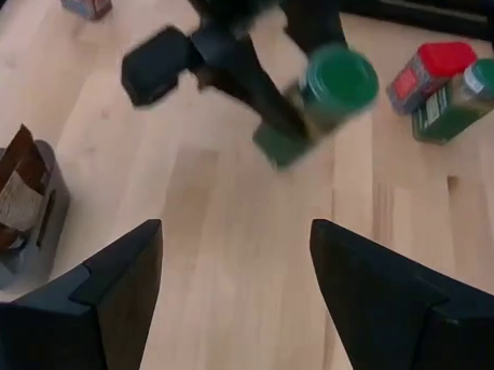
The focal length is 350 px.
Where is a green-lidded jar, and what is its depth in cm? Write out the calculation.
Location: (333, 93)
Edge pixels: (293, 84), (336, 127)
Apparent size = √((336 − 293)² + (127 − 84)²) = 61 px
Physical size ≈ 3.6 cm
Depth = focal length × physical size / apparent size = 350 × 3.6 / 61 = 20.7 cm
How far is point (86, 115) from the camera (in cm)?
42.9
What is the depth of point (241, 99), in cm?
23.5
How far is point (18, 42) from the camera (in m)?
0.47
